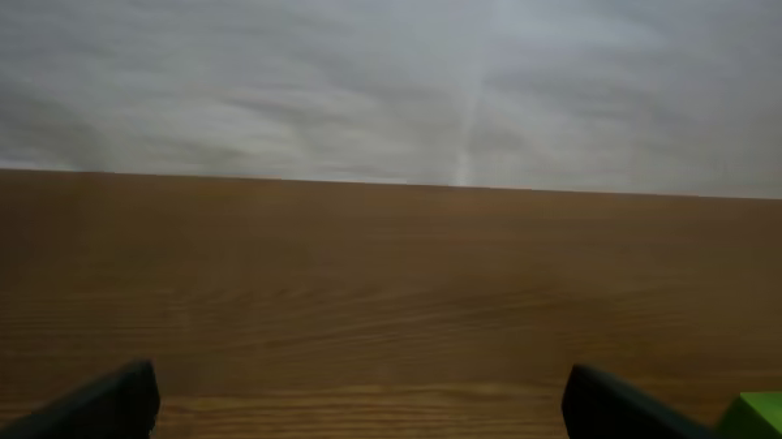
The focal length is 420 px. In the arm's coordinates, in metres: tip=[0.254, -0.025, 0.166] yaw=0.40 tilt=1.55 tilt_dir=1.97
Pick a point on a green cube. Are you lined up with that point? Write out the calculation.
Green cube: pixel (759, 417)
Going straight down, the gripper lands: below the image
Error right in the image ≈ 0.203 m
Error up in the image ≈ 0.085 m
Image right, in the arm's axes = (cos(yaw), sin(yaw)) = (cos(0.40), sin(0.40)) = (0.921, 0.389)
Image up, in the arm's axes = (-sin(yaw), cos(yaw)) = (-0.389, 0.921)
Move = error right * image right + error up * image up = 0.203 * (0.921, 0.389) + 0.085 * (-0.389, 0.921) = (0.154, 0.157) m
New position = tip + move = (0.254, -0.025) + (0.154, 0.157) = (0.408, 0.132) m
Distance to move = sqrt(0.154^2 + 0.157^2) = 0.220 m
Lined up (within 0.02 m)? 0.220 >= 0.02, so no
